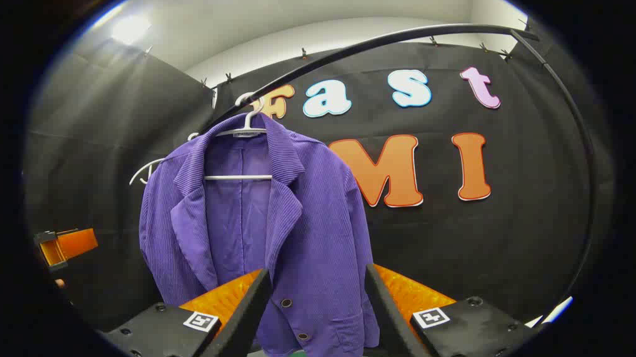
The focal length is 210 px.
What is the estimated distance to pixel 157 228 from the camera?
0.896ft

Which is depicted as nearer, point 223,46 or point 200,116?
point 200,116

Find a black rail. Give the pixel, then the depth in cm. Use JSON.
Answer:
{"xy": [388, 42], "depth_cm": 21.3}

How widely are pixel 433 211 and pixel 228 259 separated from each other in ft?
2.450

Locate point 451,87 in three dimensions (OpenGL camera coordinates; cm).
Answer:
(66.9, 52.2, -74.0)

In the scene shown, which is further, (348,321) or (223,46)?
(223,46)

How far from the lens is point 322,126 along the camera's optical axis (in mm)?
898

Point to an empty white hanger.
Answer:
(152, 163)

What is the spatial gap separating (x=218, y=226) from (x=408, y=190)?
69.2cm

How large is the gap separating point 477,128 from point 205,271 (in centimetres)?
109.7

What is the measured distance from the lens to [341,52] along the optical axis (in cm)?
25.8

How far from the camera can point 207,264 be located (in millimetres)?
273

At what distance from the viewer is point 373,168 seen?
795 mm

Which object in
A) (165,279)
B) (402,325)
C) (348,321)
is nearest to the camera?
(402,325)

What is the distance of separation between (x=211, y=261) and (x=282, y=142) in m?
0.269

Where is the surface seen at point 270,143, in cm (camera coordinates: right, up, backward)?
(-8.1, 6.8, -33.2)

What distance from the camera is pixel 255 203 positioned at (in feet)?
1.133

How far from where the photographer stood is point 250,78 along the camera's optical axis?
1.085 meters

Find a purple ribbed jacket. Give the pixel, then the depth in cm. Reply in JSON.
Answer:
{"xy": [263, 234], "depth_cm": 33.1}

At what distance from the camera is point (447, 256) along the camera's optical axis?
0.655 m
